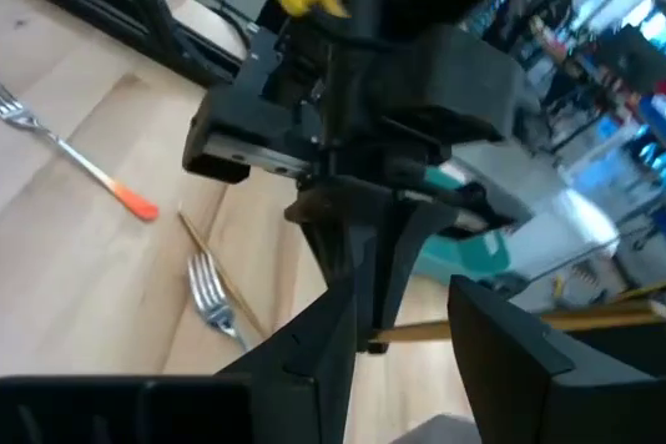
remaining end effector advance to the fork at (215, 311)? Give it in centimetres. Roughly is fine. ~19 centimetres
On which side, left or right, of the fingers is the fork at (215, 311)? left
